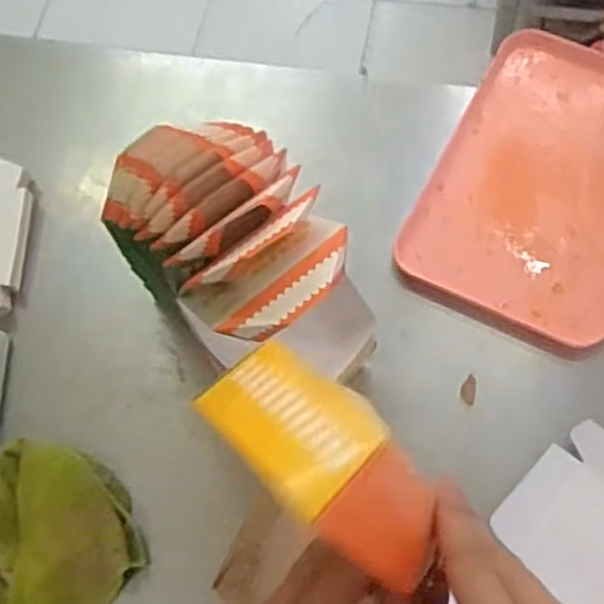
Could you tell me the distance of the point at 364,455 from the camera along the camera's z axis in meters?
0.300

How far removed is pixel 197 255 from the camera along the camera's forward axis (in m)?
0.487

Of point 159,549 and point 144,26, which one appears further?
point 144,26

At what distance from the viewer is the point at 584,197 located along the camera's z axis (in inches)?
30.52

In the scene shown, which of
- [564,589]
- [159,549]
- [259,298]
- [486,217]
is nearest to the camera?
[259,298]

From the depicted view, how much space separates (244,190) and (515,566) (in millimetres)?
281

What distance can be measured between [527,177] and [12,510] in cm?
58.3

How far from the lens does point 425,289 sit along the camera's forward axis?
757 mm

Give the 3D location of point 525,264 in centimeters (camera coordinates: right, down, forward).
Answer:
(21.7, -3.4, 75.8)

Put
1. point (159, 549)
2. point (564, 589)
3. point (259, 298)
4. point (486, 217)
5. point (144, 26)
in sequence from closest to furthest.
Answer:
1. point (259, 298)
2. point (564, 589)
3. point (159, 549)
4. point (486, 217)
5. point (144, 26)

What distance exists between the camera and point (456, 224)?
2.578ft

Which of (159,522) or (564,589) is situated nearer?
(564,589)

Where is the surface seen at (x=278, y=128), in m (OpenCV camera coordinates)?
(-0.023, -0.180, 0.877)

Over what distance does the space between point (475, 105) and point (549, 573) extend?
1.596 feet

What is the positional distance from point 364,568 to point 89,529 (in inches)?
16.70

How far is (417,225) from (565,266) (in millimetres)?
150

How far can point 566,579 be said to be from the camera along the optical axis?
619 millimetres

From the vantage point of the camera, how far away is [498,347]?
2.368 ft

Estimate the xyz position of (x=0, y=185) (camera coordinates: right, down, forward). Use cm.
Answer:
(-30.7, -11.4, 85.3)

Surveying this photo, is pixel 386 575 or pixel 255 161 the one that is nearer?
pixel 386 575

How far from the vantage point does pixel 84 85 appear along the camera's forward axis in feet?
2.990

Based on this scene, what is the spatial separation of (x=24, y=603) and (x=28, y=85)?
56.1 cm

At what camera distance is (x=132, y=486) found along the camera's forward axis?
732mm
